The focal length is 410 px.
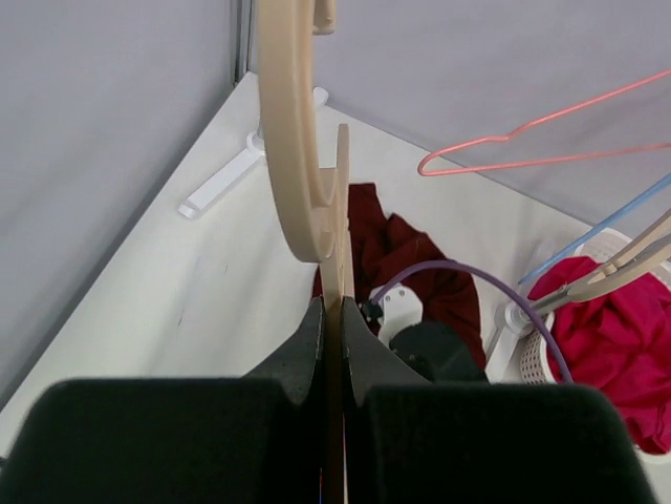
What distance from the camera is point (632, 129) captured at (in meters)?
0.662

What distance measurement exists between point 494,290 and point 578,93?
34.0cm

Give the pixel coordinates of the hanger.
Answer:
(299,158)

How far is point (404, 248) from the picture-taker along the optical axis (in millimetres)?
632

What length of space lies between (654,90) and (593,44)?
12.2 centimetres

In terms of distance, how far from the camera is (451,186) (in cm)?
78.7

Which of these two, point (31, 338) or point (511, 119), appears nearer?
point (31, 338)

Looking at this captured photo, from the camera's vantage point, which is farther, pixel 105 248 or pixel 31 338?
pixel 105 248

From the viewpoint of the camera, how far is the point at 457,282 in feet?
2.236

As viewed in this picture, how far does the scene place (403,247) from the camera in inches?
24.91

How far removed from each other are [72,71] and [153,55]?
0.474 feet

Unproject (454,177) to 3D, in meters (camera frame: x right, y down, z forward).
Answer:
(0.225, -0.151, 0.799)

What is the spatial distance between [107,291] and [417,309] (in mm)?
418

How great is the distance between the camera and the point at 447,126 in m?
0.768

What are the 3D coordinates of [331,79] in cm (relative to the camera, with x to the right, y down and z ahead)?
(-1.4, -32.6, 75.8)

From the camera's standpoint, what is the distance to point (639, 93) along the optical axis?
0.611 metres

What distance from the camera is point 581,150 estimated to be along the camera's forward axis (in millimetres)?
722

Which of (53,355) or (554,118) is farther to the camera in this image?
(554,118)
